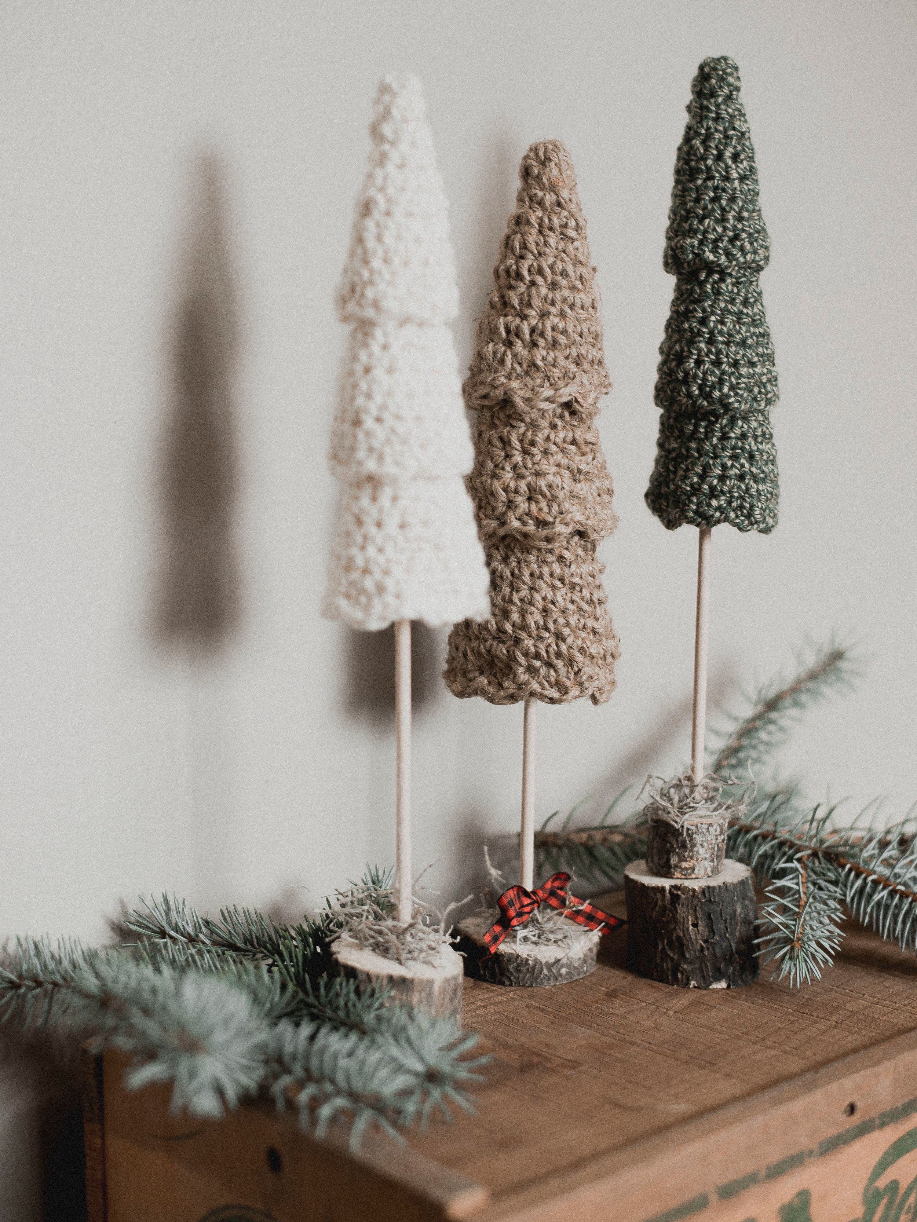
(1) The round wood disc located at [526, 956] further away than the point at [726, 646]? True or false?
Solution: false
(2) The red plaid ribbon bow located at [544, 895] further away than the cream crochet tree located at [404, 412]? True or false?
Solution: true
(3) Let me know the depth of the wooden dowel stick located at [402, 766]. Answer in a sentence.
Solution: From the lens, the wooden dowel stick located at [402, 766] is about 63.3 centimetres away.
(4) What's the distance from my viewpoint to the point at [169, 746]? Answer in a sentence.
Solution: In this image, the depth of the point at [169, 746] is roughly 67.9 centimetres.
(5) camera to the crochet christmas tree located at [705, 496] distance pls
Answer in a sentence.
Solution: Measured from the camera, the crochet christmas tree located at [705, 496] is 68.9 centimetres away.
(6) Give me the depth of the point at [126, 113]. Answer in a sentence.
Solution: The photo places the point at [126, 113] at a depth of 64.9 centimetres.
